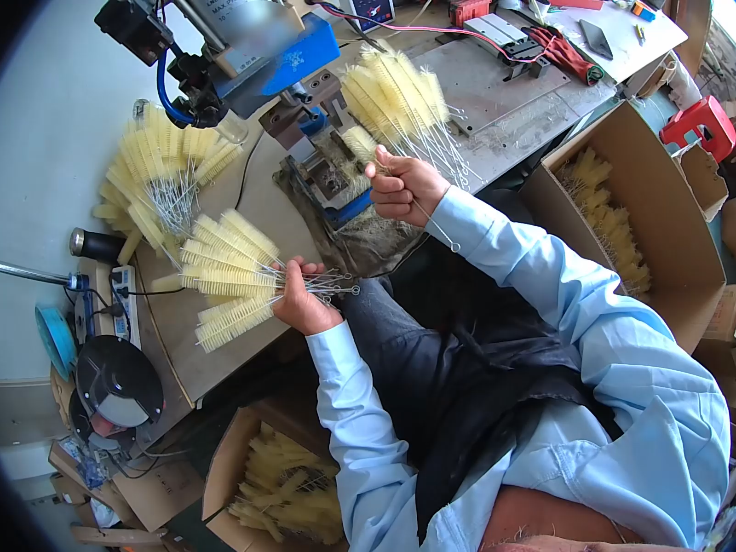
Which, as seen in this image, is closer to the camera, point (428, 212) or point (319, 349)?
point (428, 212)

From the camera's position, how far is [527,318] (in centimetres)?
45.2

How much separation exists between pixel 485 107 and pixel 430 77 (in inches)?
4.51

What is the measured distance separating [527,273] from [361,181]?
0.274m

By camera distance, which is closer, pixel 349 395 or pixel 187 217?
pixel 349 395

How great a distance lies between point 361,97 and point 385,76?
1.87 inches

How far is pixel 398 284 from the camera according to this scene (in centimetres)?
110.1

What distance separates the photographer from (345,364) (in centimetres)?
38.4

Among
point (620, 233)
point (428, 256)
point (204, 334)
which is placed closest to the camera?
point (204, 334)

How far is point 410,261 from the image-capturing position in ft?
3.768

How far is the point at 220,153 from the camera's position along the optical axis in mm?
497

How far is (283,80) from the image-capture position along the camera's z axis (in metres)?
0.190

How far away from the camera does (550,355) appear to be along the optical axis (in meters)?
0.397

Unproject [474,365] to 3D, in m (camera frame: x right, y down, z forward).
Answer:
(0.177, 0.151, 0.434)

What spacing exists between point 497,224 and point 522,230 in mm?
37

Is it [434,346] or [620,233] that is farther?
[620,233]

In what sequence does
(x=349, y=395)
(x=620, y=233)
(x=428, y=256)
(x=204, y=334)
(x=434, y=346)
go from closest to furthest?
(x=204, y=334) < (x=349, y=395) < (x=434, y=346) < (x=620, y=233) < (x=428, y=256)

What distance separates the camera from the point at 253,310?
0.362 meters

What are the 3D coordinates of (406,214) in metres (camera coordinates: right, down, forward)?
(0.049, -0.079, 0.353)

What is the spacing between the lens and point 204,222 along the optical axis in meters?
0.373

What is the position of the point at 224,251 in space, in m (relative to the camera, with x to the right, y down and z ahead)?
(-0.213, -0.035, 0.380)

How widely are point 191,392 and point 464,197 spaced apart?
2.183 ft

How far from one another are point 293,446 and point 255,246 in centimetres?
52.5
